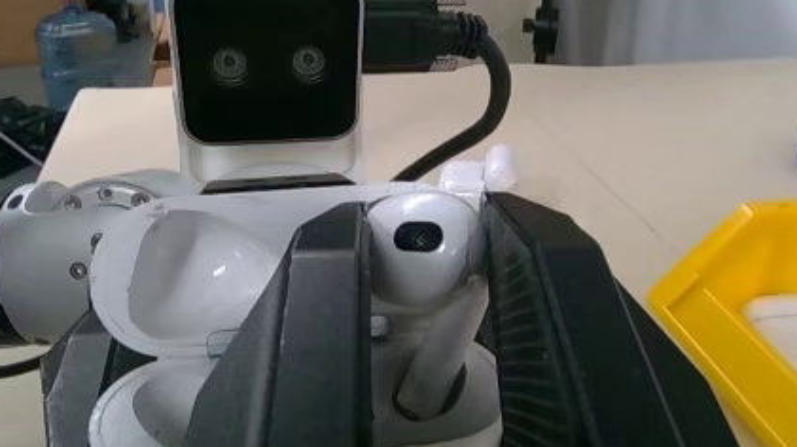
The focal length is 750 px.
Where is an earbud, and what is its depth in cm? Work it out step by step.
Position in the image: (426, 250)
Endpoints: (422, 191), (430, 305)
Size in pixels = sqrt((430 - 422)^2 + (305 - 191)^2) = 114 px
Actual size ≈ 1.5 cm
Depth = focal length * actual size / size in pixels = 750 * 1.5 / 114 = 9.9 cm
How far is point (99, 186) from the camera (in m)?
0.24
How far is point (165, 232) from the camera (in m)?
0.11
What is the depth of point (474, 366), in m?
0.11
